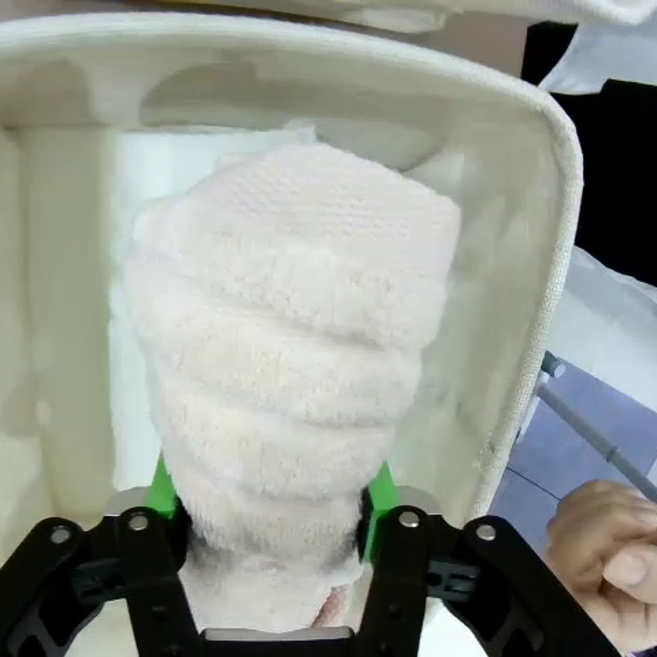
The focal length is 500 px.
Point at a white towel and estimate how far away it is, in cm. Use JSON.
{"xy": [285, 284], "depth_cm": 9.6}
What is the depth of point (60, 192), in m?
0.202
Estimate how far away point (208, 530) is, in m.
0.111
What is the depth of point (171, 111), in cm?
17.6
